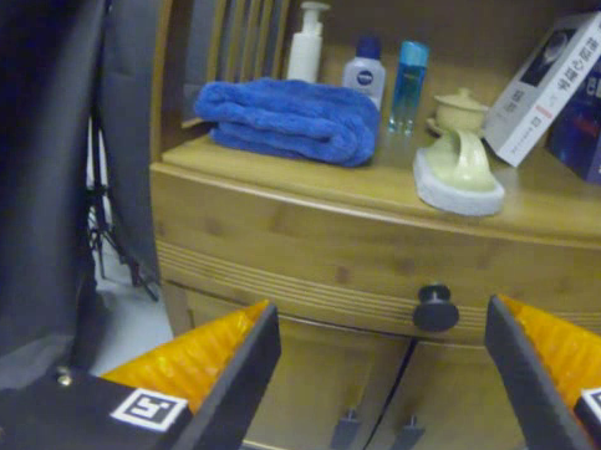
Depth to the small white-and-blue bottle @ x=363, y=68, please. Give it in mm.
524 mm.
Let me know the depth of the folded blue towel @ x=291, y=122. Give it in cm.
36.0 cm.
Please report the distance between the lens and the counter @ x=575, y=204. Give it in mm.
347 mm.
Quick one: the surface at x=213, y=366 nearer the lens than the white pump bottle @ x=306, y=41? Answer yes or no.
Yes.
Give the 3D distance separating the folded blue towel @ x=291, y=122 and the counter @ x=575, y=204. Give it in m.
0.301 m.
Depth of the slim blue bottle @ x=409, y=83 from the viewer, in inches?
19.8 in.
